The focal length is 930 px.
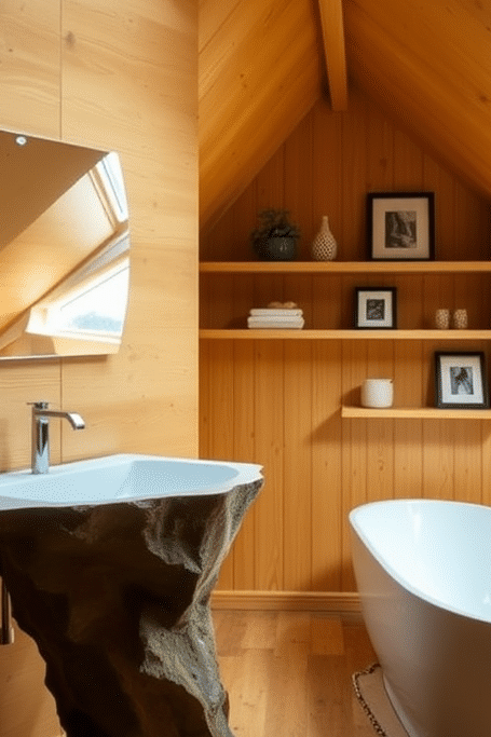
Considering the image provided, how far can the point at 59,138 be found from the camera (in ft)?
8.22

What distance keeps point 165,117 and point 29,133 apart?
1.78ft

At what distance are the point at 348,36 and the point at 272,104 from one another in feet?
1.35

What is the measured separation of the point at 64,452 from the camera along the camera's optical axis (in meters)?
2.55

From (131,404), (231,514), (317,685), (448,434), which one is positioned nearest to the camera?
(231,514)

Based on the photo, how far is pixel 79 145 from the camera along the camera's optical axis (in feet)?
8.37

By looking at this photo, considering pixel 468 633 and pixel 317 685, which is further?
pixel 317 685

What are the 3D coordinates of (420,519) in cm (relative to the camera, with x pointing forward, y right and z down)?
(380, 71, 62)

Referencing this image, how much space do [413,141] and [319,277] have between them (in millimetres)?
753

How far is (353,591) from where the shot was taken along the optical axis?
424 cm

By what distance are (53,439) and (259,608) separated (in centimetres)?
207

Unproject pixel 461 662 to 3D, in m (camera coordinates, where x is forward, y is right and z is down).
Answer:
(2.22, 0.52, 0.70)

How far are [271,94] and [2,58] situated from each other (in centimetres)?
163

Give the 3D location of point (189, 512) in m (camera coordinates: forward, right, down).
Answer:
(1.83, -0.11, 0.28)

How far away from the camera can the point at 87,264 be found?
256 cm

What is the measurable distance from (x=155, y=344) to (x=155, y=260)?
253 millimetres

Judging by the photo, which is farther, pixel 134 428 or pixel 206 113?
pixel 206 113

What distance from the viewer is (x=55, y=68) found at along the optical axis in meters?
2.48

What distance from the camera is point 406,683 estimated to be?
99.5 inches

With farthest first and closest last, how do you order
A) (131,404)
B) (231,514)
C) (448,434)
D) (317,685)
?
(448,434), (317,685), (131,404), (231,514)

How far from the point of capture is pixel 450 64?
317cm

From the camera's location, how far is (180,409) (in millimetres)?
2912

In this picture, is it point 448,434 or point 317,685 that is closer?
point 317,685
